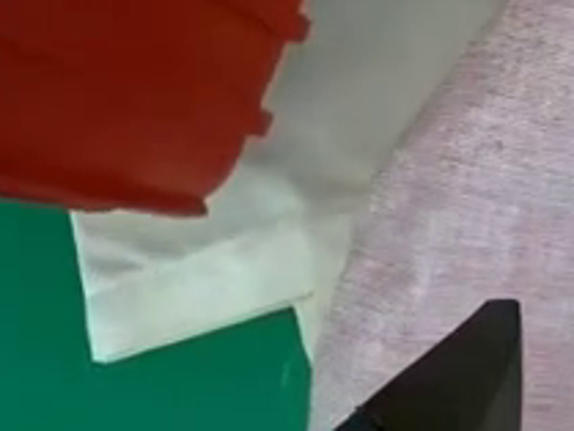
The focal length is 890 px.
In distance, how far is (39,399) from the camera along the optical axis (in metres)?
0.34

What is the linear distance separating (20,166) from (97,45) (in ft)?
0.10

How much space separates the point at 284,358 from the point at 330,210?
52 mm

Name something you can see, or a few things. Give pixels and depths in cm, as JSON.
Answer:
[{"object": "white cloth", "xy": [270, 223], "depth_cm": 30.8}]

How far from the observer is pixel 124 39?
0.22 metres

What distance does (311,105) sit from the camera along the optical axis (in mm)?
311

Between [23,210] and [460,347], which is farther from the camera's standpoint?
[23,210]

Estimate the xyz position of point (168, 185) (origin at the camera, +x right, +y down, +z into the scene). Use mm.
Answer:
(-32, -9, 268)

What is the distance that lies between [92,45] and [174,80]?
36 millimetres

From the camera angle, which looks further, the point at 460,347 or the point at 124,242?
the point at 124,242

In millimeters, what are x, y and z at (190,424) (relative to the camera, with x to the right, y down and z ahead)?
(-30, 70, 318)

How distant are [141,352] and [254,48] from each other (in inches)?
4.53

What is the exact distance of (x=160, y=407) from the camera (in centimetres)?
32.4

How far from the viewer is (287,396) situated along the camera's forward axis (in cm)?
30.4

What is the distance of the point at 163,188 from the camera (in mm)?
267

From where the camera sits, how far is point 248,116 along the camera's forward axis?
0.944ft

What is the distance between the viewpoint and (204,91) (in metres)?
0.26
